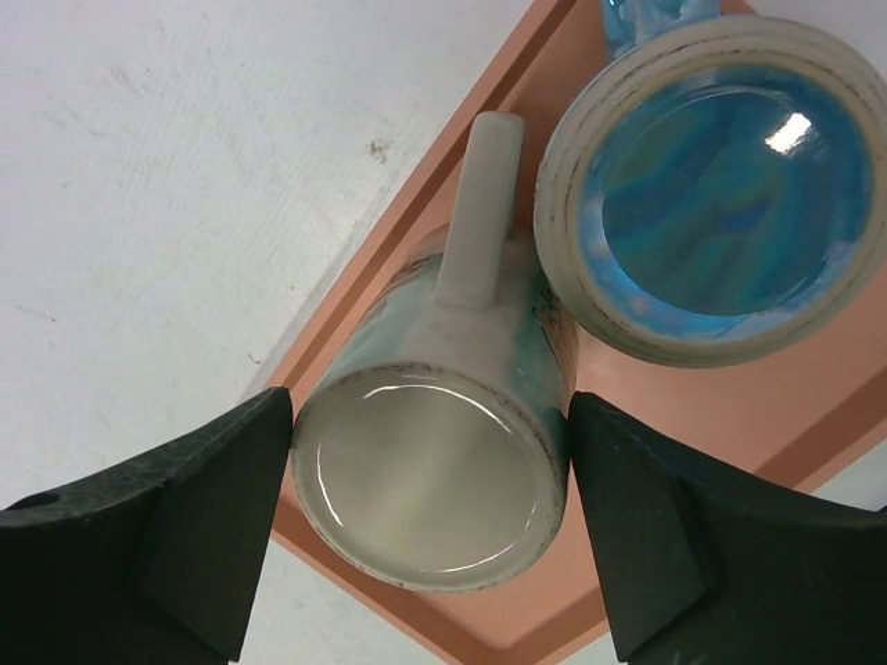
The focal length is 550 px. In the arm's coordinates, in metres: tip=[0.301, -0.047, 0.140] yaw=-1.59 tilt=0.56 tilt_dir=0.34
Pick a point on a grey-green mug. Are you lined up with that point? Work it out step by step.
Grey-green mug: at (430, 485)
Where the gripper would land: (429, 399)
Gap right in the image ≈ 0.003 m
Gap up in the image ≈ -0.016 m
Image right, in the arm's axes = (cos(yaw), sin(yaw)) = (cos(-1.59), sin(-1.59)) = (-0.019, -1.000)
Image up, in the arm's axes = (-sin(yaw), cos(yaw)) = (1.000, -0.019)
Move = gap right × image right + gap up × image up = 0.003 × (-0.019, -1.000) + (-0.016) × (1.000, -0.019) = (-0.016, -0.003) m
New position = tip + move = (0.301, -0.047) + (-0.016, -0.003) = (0.285, -0.050) m
Distance to move = √((-0.016)² + (-0.003)²) = 0.016 m
Lined up (within 0.02 m)? 0.016 < 0.02, so yes
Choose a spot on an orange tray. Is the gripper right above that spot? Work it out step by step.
Orange tray: at (776, 416)
Where the gripper would land: (429, 399)
Gap right in the image ≈ 0.139 m
Gap up in the image ≈ -0.056 m
Image right, in the arm's axes = (cos(yaw), sin(yaw)) = (cos(-1.59), sin(-1.59)) = (-0.019, -1.000)
Image up, in the arm's axes = (-sin(yaw), cos(yaw)) = (1.000, -0.019)
Move = gap right × image right + gap up × image up = 0.139 × (-0.019, -1.000) + (-0.056) × (1.000, -0.019) = (-0.059, -0.138) m
New position = tip + move = (0.301, -0.047) + (-0.059, -0.138) = (0.242, -0.185) m
Distance to move = √((-0.059)² + (-0.138)²) = 0.150 m
Lined up (within 0.02 m)? 0.150 ≥ 0.02, so no
